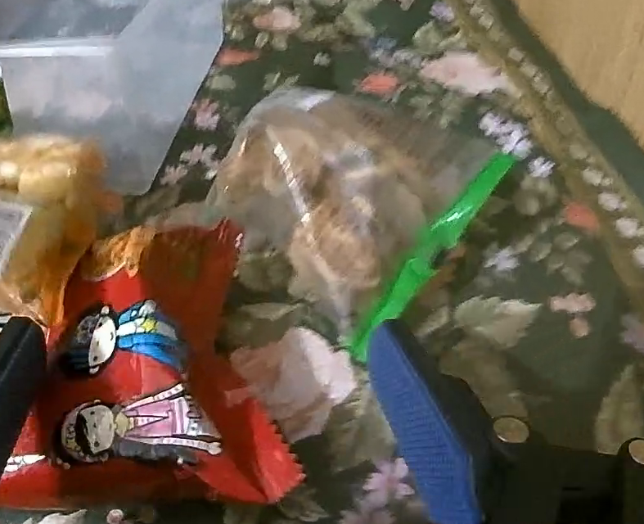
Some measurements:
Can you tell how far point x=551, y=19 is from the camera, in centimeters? about 30.8 centimeters
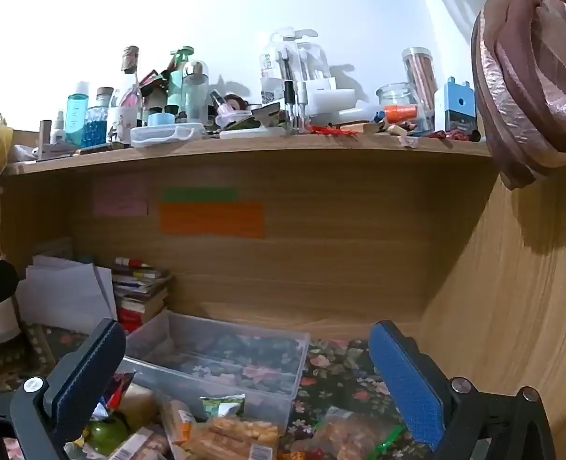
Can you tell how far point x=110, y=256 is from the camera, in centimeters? about 55.8 centimeters
